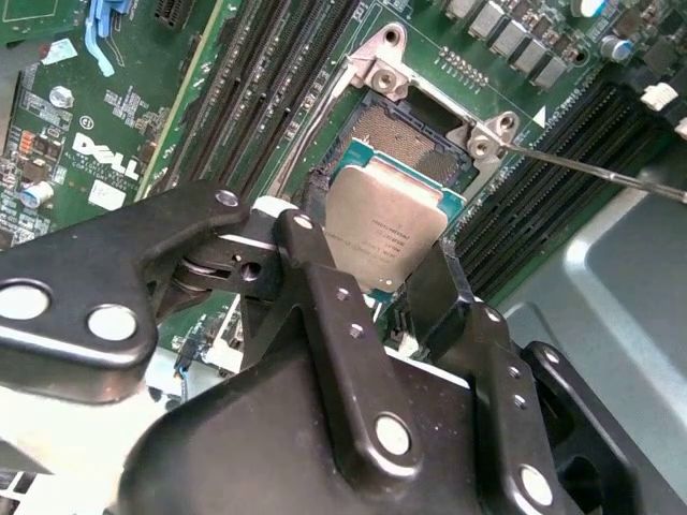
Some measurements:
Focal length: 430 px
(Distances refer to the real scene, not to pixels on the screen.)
* **measured distance the spot at pixel (516, 330) to the spot at pixel (365, 222):** 0.106 m.
* **closest between the spot at pixel (365, 222) and the spot at pixel (534, 277):** The spot at pixel (365, 222).
* **the spot at pixel (534, 277)–the spot at pixel (251, 33) distance:** 0.163 m.
* **Euclidean the spot at pixel (636, 145)–the spot at pixel (330, 157):** 0.123 m.
* **closer to viewer the spot at pixel (330, 157) vs the spot at pixel (516, 330):** The spot at pixel (330, 157).
* **the spot at pixel (520, 116) depth estimate:** 0.164 m.
